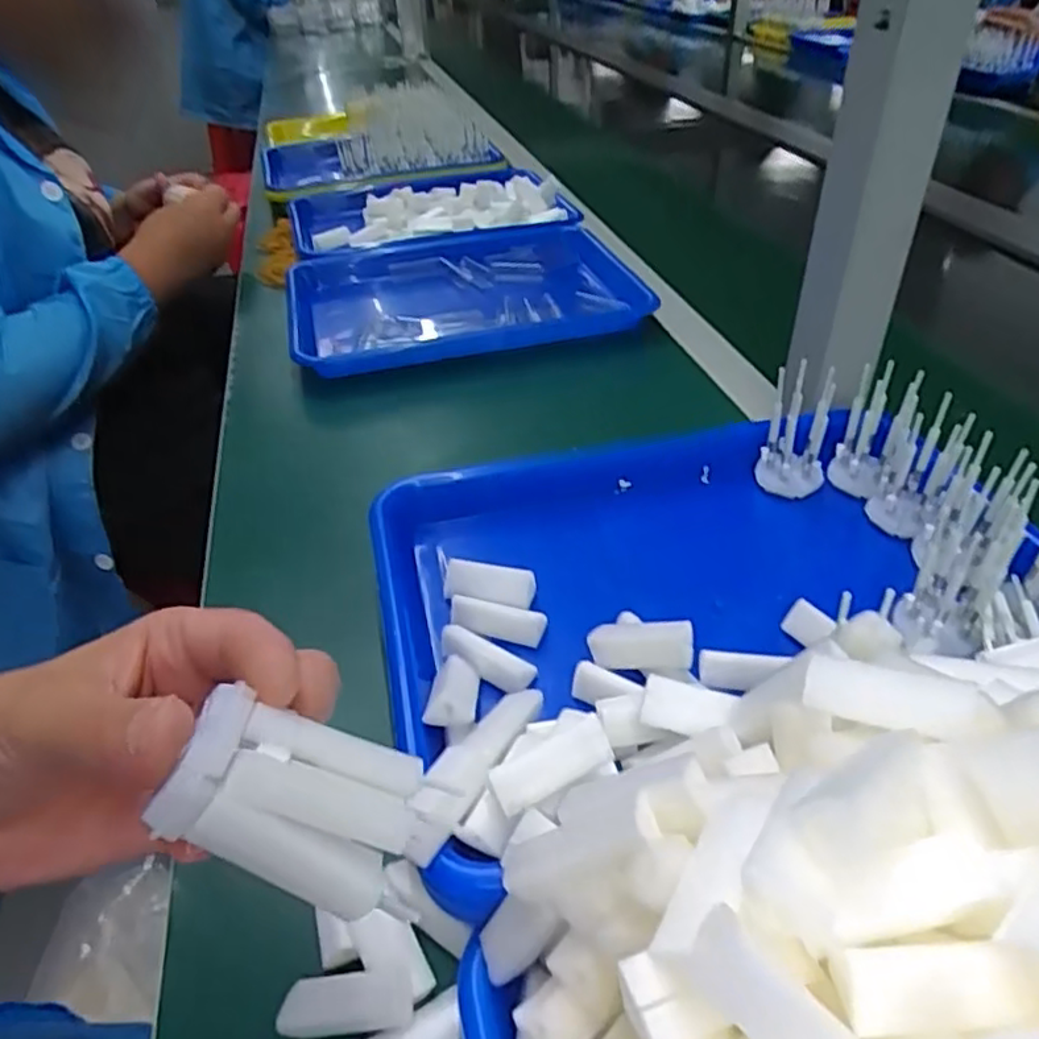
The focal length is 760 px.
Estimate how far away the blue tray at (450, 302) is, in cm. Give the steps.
Edges: (289, 342), (655, 295)
Real size ~ 36.8 cm
Apparent size = sqrt((655 - 289)**2 + (342 - 295)**2) = 369 px
Distance from the camera = focal length * real size / apparent size = 760 * 36.8 / 369 = 75.8 cm
